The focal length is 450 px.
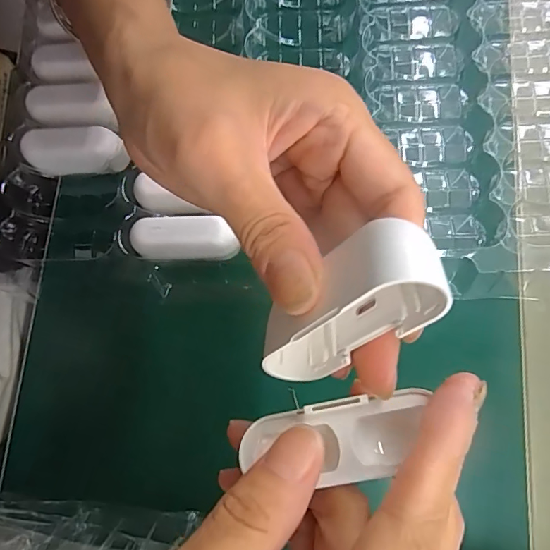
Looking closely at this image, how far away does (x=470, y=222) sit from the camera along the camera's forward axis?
283 mm

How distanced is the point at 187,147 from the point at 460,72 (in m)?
0.246

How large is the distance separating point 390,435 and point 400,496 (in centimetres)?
3.0

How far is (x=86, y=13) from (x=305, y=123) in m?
0.120

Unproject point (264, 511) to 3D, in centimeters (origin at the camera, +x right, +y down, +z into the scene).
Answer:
(-0.3, 6.2, 11.8)

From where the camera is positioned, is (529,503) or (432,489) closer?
(432,489)

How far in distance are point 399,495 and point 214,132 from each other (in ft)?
0.364

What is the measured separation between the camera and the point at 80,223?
0.295 meters

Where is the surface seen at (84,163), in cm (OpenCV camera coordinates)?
(-12.1, -7.1, 28.6)

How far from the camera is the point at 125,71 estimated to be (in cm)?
15.9

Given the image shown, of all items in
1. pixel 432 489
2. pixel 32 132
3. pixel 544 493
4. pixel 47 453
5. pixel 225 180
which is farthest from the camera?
pixel 47 453

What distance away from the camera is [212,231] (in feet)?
0.854

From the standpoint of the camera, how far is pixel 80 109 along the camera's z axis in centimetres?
28.8

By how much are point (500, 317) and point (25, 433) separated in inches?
14.28

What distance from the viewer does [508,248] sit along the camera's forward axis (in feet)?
0.894

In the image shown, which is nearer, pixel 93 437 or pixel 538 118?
pixel 538 118

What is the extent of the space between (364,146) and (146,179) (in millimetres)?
165

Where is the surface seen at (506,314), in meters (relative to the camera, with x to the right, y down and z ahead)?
(0.140, 0.024, 0.271)

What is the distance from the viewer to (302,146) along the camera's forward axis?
154mm

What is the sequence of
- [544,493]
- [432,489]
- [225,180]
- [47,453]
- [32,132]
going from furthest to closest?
1. [47,453]
2. [32,132]
3. [544,493]
4. [225,180]
5. [432,489]

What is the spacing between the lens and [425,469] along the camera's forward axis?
11.3 centimetres

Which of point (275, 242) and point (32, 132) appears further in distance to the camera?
point (32, 132)

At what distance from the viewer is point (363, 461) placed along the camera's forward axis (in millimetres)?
136
